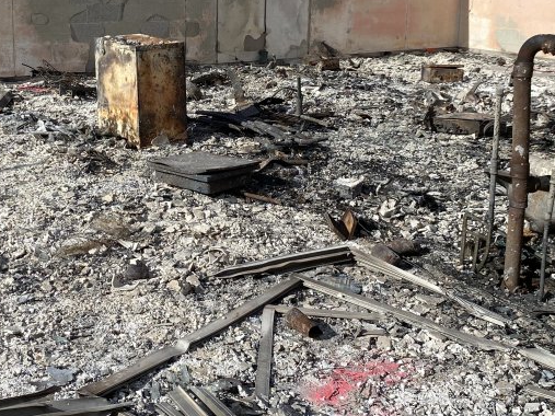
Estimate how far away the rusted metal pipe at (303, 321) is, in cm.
392.7
